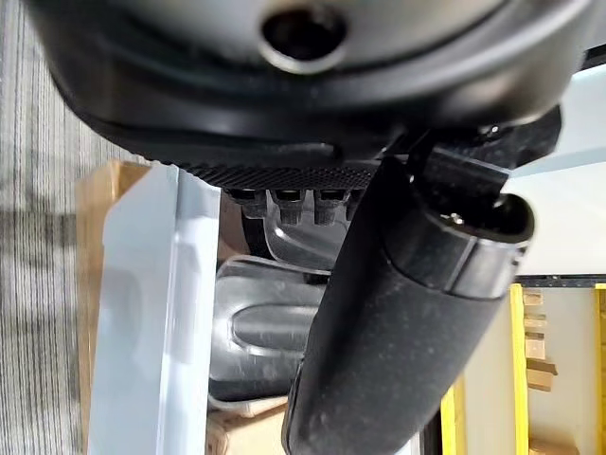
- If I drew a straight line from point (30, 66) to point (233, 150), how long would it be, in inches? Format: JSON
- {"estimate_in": 24.9}
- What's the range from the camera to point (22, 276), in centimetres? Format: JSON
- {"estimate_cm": 43.5}
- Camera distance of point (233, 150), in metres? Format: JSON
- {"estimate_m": 0.068}
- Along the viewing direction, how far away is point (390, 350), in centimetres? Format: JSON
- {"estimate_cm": 8.5}
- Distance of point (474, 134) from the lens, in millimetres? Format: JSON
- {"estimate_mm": 62}
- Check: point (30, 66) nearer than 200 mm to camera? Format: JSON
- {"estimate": false}
